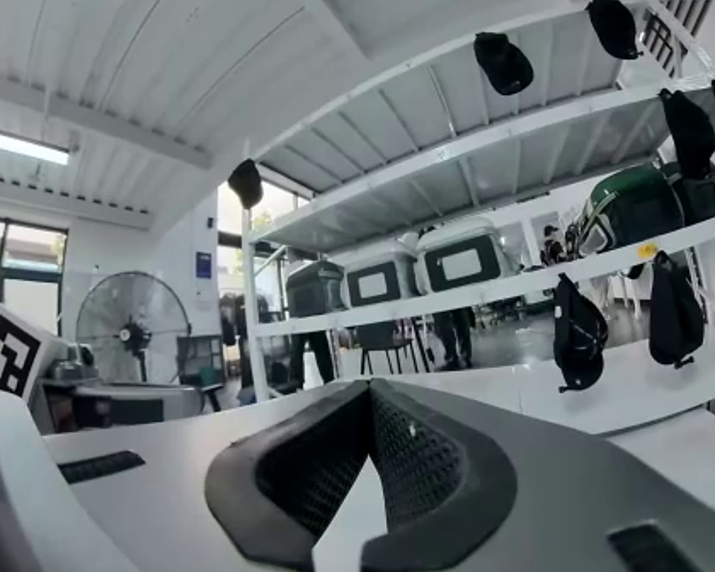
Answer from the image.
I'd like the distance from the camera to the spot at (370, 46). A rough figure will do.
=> 1.42 metres
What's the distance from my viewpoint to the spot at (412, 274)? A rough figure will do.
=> 0.95 metres
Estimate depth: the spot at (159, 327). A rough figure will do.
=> 3.23 metres
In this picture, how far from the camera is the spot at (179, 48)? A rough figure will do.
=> 1.15 metres
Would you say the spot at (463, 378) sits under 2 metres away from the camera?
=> yes
